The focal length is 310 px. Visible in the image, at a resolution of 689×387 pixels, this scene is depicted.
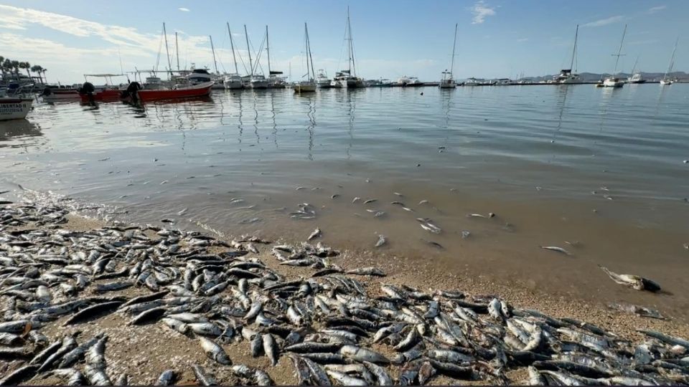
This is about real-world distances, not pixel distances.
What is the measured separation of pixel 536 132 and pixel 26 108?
47977mm

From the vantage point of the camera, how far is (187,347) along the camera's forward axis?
4695 mm

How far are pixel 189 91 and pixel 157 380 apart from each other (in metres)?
63.3

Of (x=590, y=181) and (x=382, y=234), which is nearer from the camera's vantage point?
(x=382, y=234)

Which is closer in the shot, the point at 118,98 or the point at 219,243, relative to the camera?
the point at 219,243

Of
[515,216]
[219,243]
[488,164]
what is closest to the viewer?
[219,243]

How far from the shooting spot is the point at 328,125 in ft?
91.4

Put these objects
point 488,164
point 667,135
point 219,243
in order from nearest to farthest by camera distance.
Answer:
point 219,243 < point 488,164 < point 667,135

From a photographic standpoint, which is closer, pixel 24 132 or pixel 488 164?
pixel 488 164

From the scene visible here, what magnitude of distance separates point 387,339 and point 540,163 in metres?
14.3

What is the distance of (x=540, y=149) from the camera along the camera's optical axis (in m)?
17.9

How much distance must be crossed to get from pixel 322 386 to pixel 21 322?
4939mm

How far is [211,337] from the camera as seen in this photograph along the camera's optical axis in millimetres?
4875

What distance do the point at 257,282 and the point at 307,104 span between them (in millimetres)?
46378

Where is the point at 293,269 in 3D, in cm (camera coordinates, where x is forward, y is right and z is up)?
(718, -118, -176)

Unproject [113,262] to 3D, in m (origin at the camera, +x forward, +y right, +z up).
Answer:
(6.96, -5.16, -1.54)

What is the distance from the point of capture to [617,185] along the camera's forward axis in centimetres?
1221

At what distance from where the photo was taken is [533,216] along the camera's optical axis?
1008 centimetres

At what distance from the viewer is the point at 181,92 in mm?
56125

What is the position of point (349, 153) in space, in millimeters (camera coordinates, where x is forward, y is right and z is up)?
(17797, 307, 2270)

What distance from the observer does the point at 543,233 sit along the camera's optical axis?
29.7 feet

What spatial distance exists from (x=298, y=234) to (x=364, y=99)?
57.5m

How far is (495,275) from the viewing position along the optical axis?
23.7 ft
